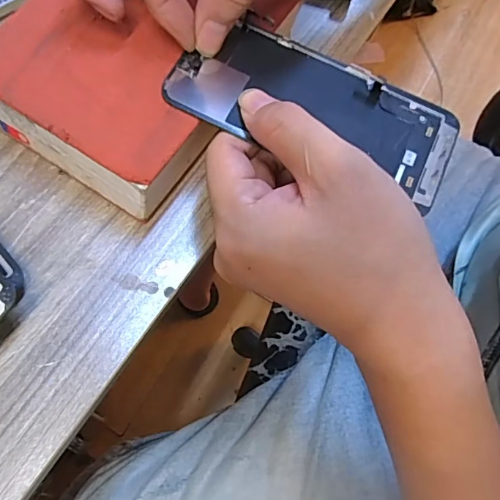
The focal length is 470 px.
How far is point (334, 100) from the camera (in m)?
0.24
